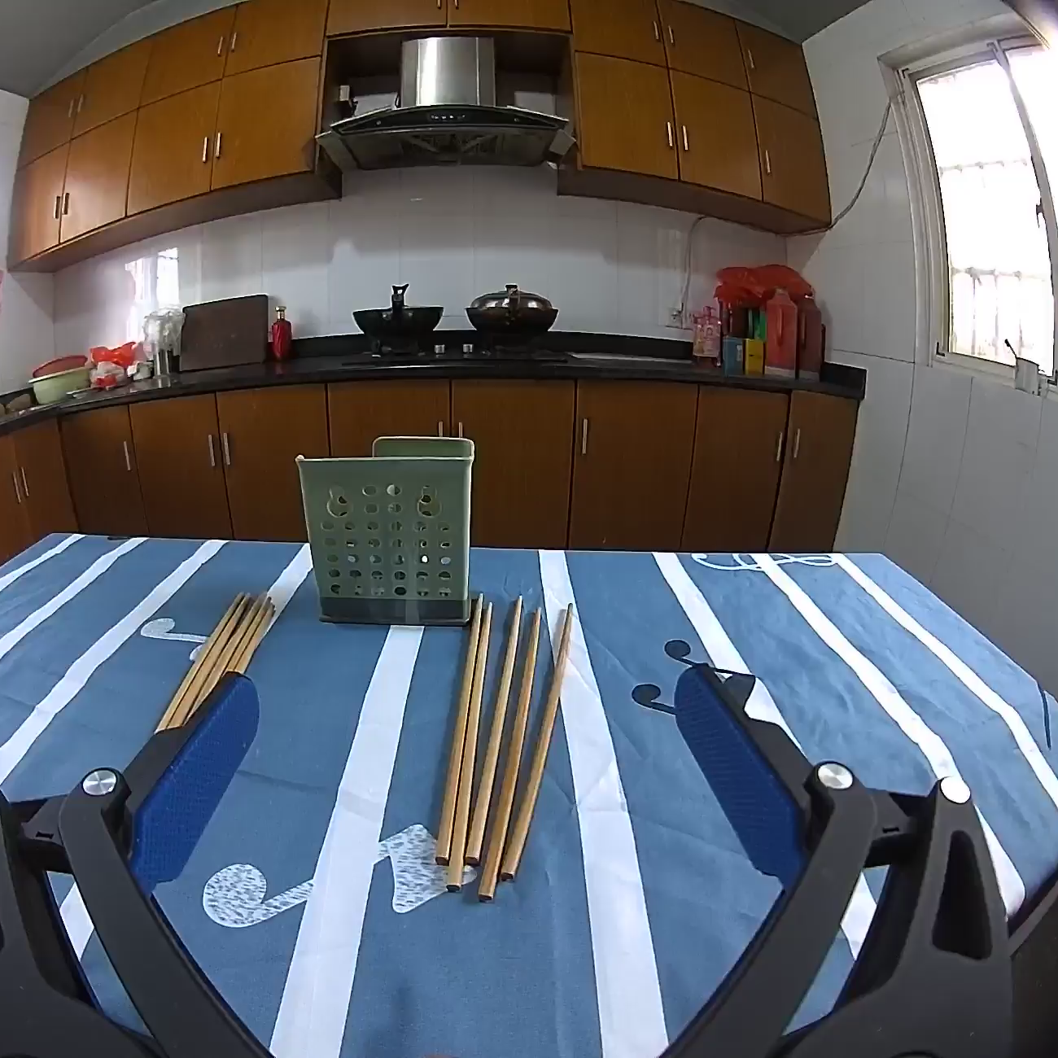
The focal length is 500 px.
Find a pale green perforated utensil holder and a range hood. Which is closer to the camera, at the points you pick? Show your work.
Pale green perforated utensil holder: pixel (389, 516), depth: about 37.4 cm
Range hood: pixel (443, 119), depth: about 123.2 cm
Comparison: 37.4 < 123.2
Closer: pale green perforated utensil holder
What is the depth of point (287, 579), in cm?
48.1
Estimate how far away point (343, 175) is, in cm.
165.0
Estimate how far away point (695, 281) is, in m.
1.81
